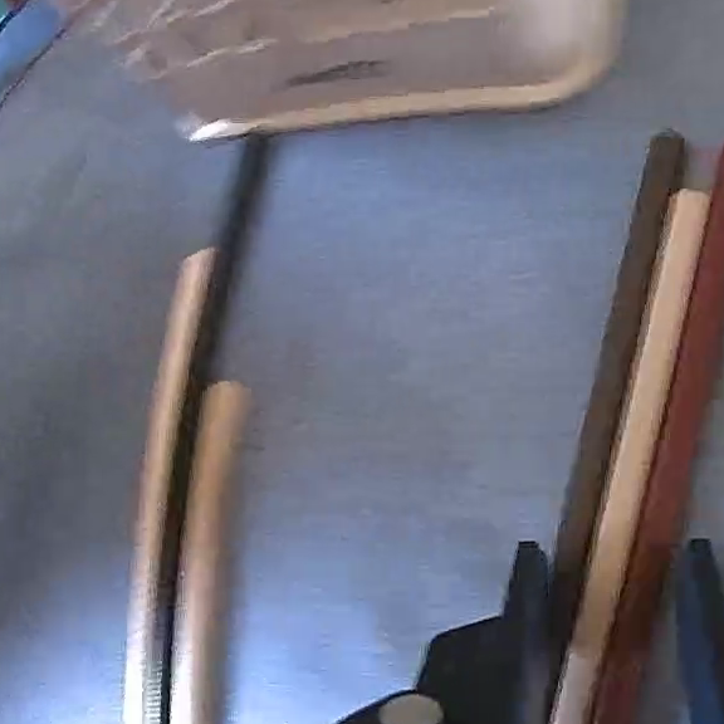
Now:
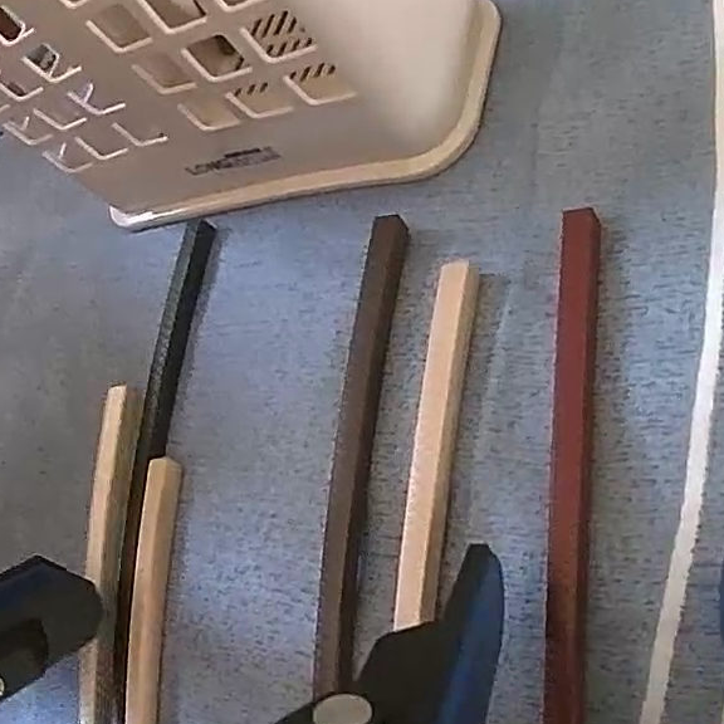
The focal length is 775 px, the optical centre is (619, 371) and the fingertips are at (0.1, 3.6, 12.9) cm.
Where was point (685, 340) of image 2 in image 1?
out of view
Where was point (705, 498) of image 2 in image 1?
out of view
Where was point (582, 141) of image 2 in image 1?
[713, 85]
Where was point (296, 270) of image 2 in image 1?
[396, 194]
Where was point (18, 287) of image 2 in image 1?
[67, 200]
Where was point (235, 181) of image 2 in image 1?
[339, 95]
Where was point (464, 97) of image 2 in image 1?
[593, 29]
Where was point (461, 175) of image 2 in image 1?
[585, 108]
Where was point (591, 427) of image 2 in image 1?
out of view
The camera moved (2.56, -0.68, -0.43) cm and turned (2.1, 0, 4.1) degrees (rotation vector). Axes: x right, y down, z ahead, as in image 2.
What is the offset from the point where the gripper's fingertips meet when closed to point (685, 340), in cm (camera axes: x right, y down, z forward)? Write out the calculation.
Match in image 1: out of view, so can't triangulate
Depth ≈ 14.3 cm
Right of the camera = (x − centre x) × depth ÷ focal length = (685 − 619) × 14.3 ÷ 775 = 1.2 cm
Down from the camera = (y − centre y) × depth ÷ focal length = (340 − 371) × 14.3 ÷ 775 = -0.6 cm
Offset = (right, down, depth) − fingertips = (1.2, -0.6, 14.3) − (0.1, 3.6, 12.9) = (1.1, -4.2, 1.4) cm
If I closed now, would that point be between the fingertips? no
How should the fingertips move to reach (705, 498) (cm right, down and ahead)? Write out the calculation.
Match in image 1: out of view, so can't triangulate
Depth ≈ 13.2 cm
Right of the camera = (x − centre x) × depth ÷ focal length = (705 − 619) × 13.2 ÷ 775 = 1.5 cm
Down from the camera = (y − centre y) × depth ÷ focal length = (498 − 371) × 13.2 ÷ 775 = 2.2 cm
Offset = (right, down, depth) − fingertips = (1.5, 2.2, 13.2) − (0.1, 3.6, 12.9) = (1.4, -1.4, 0.3) cm
If I closed now, would that point be between the fingertips? maybe
